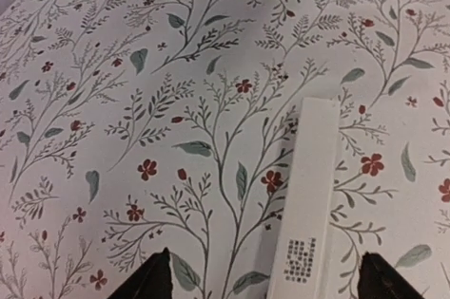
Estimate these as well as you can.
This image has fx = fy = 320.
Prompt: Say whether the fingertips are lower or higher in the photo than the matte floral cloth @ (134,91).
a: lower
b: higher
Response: a

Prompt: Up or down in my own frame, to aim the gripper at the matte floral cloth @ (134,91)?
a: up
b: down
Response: b

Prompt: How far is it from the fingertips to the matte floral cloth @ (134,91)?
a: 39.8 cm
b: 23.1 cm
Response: b

